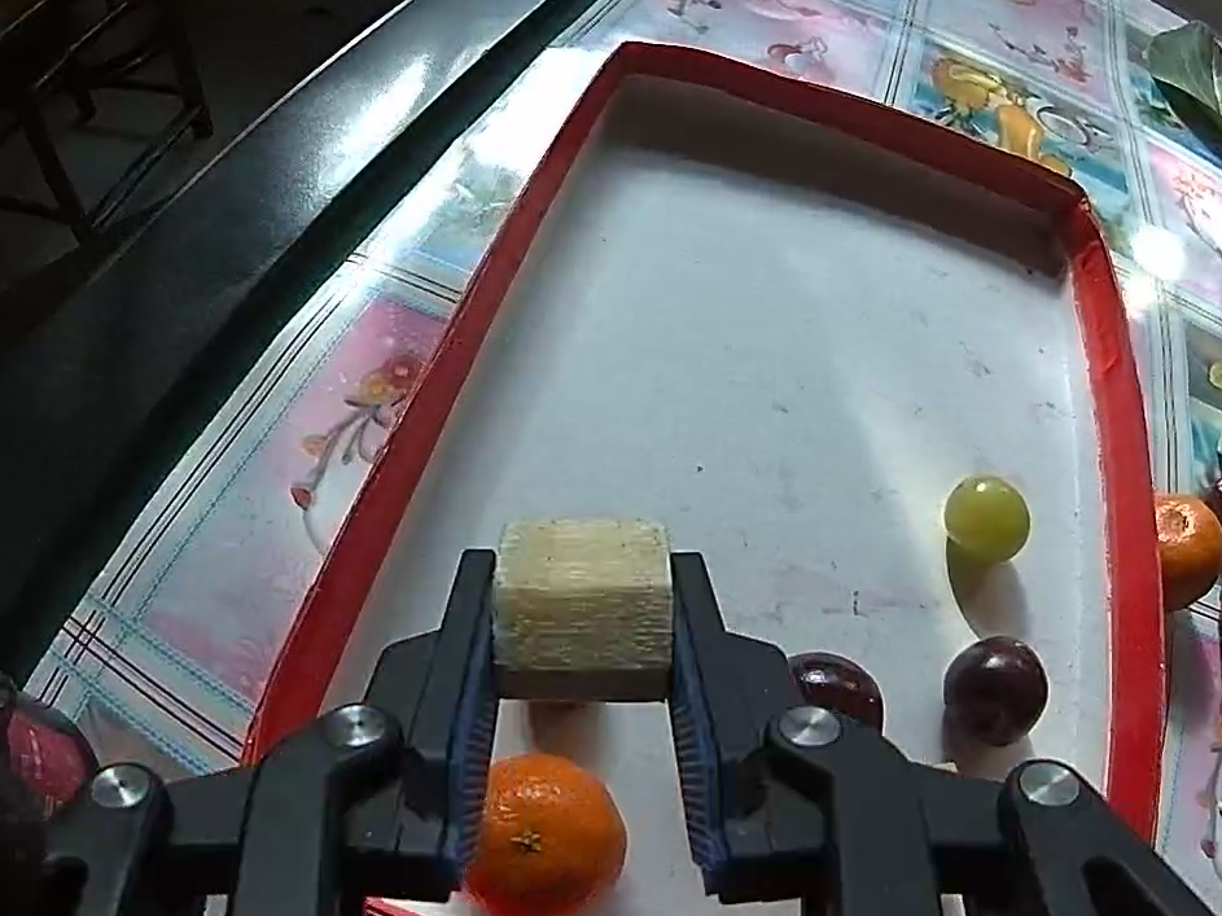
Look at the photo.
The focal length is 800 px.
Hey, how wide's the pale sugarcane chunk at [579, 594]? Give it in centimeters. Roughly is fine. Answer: Around 2 centimeters.
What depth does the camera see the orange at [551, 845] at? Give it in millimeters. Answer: Around 127 millimeters.
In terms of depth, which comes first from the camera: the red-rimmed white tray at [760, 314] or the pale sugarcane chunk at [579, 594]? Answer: The pale sugarcane chunk.
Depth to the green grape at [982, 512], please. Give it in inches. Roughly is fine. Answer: Around 7 inches.
